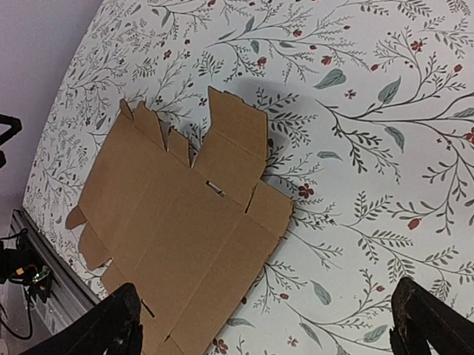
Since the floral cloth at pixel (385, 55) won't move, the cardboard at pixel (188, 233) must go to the right in the image to meet it.
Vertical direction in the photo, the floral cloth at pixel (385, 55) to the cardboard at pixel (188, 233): down.
